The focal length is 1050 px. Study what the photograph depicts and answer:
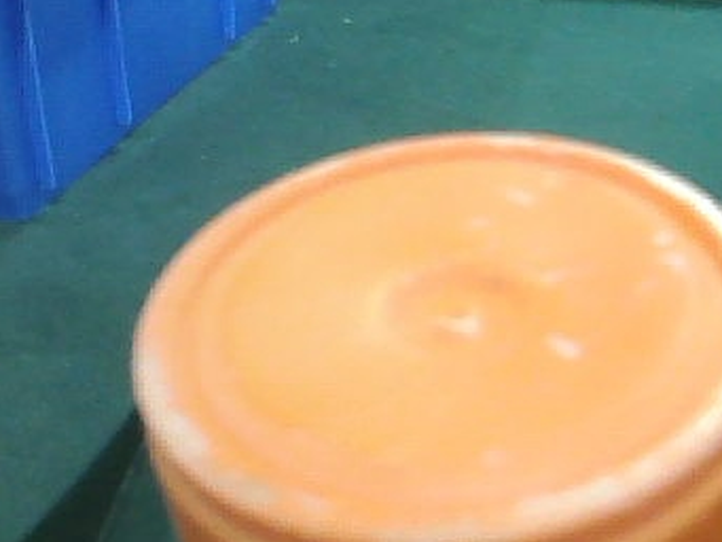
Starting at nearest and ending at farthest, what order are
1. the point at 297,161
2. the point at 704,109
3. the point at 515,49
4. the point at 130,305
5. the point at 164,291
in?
the point at 164,291 < the point at 130,305 < the point at 297,161 < the point at 704,109 < the point at 515,49

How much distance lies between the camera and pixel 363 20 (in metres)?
0.99

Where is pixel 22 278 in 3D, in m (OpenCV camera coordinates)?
(-0.188, 0.002, 0.621)

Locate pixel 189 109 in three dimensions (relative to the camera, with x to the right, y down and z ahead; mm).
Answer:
(-132, -126, 820)

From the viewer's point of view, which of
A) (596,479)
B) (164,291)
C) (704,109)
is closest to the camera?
(596,479)

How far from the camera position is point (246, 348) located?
8.3 cm

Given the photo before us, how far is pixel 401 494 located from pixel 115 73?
0.70 meters

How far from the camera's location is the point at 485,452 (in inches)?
2.85

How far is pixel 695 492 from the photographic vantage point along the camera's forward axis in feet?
0.23

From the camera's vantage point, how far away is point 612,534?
6.9 centimetres

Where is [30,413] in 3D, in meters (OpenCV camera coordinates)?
(-0.151, 0.064, 0.520)

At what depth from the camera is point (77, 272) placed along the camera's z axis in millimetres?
623

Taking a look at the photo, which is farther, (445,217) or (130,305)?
(130,305)

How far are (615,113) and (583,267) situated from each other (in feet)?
2.42

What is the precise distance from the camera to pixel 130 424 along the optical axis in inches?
4.20

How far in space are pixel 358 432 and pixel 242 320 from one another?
1.6 centimetres

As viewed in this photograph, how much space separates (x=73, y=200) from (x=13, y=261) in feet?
0.24

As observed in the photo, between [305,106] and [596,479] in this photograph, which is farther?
[305,106]

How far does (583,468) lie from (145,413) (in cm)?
3.3

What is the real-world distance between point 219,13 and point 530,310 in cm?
84.8

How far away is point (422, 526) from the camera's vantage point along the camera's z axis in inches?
2.73

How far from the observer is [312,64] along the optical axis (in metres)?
0.89

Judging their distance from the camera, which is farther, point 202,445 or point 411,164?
point 411,164
